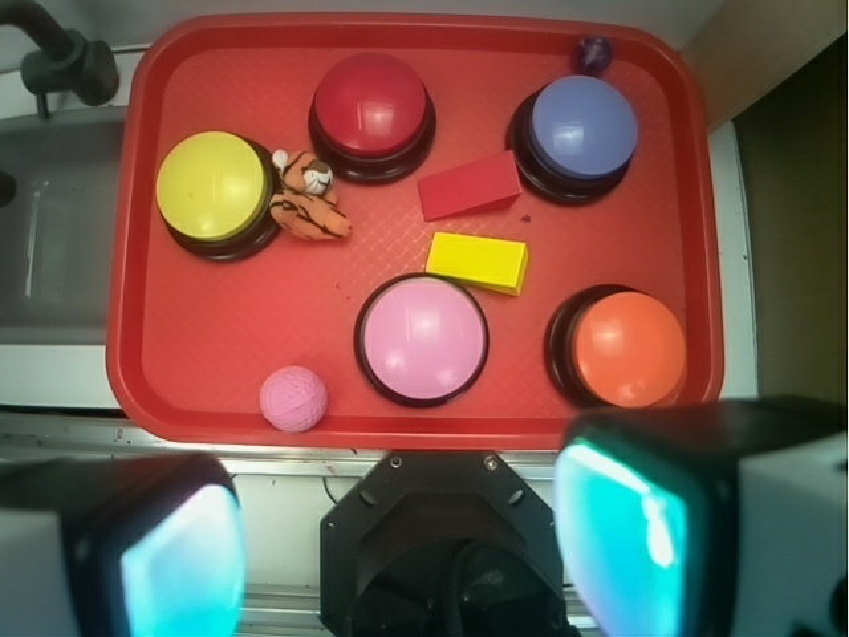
Taking the purple button at (576,129) as the fixed target, in which direction, right or left, must the dark-red button at (373,106) travel within the frame?
Right

Judging by the photo, is the dark-red button at (373,106) more to the left or more to the right than the red tray at (212,358)?
Right

Estimate the width of the yellow block at (478,262): is it above 4.5 centimetres? (yes/no)
No

Quick check: is the red wedge block at (467,185) too wide for fingers that open to 8 centimetres? (yes/no)
No

Horizontally in the photo, is the path from the red tray at (212,358) to the yellow block at (478,262) to the right or to the left?
Right

